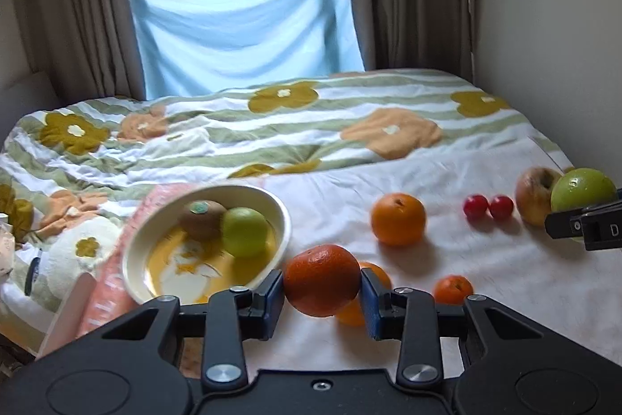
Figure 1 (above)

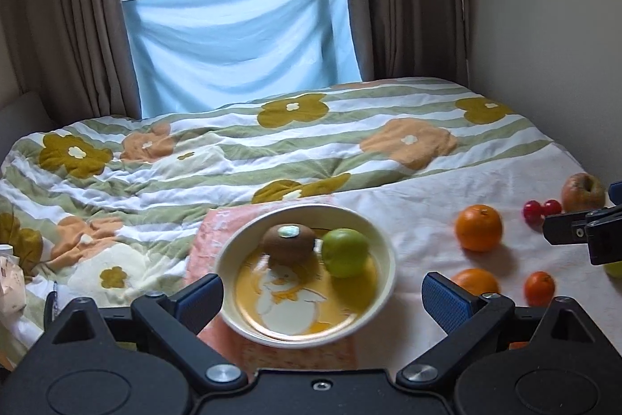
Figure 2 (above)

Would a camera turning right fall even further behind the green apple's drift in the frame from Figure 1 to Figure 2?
no
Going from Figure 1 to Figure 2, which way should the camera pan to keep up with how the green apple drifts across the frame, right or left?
right
